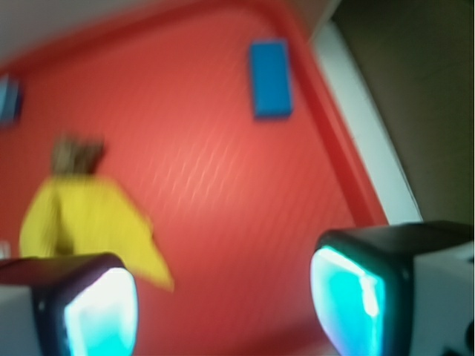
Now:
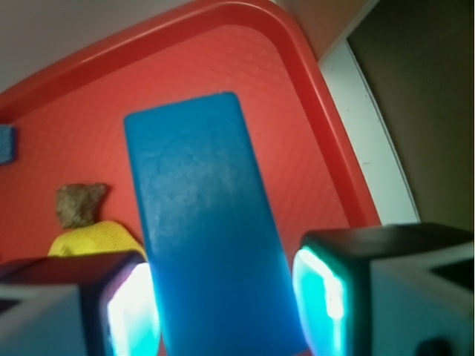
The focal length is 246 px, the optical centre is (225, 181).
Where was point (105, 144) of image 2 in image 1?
[106, 106]
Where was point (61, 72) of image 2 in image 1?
[73, 40]
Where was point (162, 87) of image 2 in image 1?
[165, 57]
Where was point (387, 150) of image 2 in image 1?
[377, 124]
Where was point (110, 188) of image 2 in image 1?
[108, 147]
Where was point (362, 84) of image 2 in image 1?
[351, 64]
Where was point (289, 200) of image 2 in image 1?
[284, 164]
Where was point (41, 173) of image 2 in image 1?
[40, 133]
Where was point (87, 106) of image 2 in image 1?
[93, 72]
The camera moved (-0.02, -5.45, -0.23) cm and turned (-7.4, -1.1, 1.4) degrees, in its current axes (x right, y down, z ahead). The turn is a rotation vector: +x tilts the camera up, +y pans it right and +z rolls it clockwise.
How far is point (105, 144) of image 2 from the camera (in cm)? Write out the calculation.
In image 1: (106, 106)
Lens distortion: small
Corrected for the turn = (106, 106) rotated by (7.4, 1.1, -1.4) degrees = (104, 74)
Disparity in y = 74 - 144 = -70 px
Pixels from centre = 74 - 181 = -107 px
Depth = (focal length * move down - pixels from centre * move ahead) / disparity = (246 * (-5.45) - (-107) * (-0.23)) / (-70) = (-1340.7 - 24.61) / (-70) = -1365.31 / (-70) = 19.5 cm
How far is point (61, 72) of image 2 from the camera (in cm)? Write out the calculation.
In image 1: (73, 40)
Lens distortion: too large to triangulate
Depth ≈ 18.0 cm
